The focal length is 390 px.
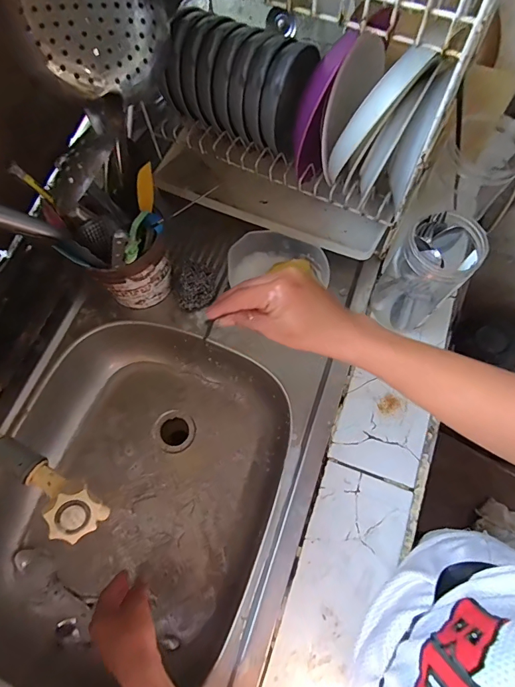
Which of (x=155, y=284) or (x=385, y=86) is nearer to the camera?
(x=385, y=86)

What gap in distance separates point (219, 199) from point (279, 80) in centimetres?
24.0

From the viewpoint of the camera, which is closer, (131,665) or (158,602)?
(131,665)

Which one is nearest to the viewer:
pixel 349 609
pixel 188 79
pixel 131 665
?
pixel 131 665

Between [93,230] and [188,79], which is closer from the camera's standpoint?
[93,230]

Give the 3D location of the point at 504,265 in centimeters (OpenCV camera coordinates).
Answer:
(57.7, -18.2, 91.9)

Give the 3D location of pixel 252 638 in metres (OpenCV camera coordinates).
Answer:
(-0.006, 0.344, 0.461)

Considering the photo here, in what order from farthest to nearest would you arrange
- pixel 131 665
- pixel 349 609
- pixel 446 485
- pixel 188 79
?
pixel 446 485 > pixel 188 79 > pixel 349 609 > pixel 131 665

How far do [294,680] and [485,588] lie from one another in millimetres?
279

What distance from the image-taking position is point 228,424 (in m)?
0.664

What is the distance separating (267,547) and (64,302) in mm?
465

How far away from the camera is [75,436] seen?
2.136 ft

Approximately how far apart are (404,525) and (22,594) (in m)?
0.536

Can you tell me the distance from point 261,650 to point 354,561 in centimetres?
14.8

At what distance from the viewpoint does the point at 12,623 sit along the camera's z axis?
1.719 feet

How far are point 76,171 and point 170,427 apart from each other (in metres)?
0.448

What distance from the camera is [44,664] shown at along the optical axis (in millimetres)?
501

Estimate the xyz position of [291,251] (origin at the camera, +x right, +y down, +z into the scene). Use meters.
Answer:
(0.054, -0.147, 0.629)

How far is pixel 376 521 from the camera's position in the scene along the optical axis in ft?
1.663

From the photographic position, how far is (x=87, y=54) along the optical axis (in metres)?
0.389

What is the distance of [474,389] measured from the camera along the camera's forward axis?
1.056ft

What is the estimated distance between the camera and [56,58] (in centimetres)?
38.3

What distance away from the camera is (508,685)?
197 mm
